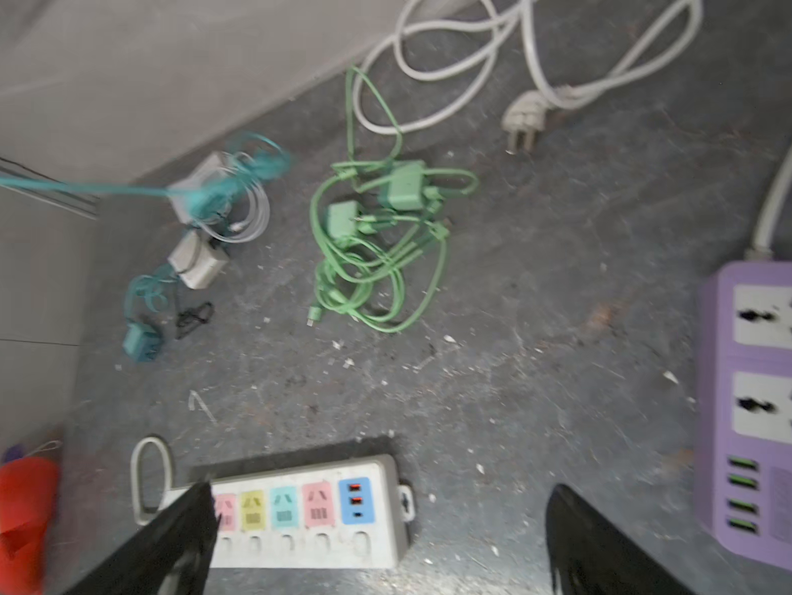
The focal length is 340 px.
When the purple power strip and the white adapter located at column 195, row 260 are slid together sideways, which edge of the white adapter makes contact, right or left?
Right.
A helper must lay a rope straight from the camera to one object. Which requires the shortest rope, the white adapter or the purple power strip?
The purple power strip.
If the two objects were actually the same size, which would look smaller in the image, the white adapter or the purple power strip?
The white adapter.
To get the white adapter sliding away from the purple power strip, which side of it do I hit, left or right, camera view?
Right.
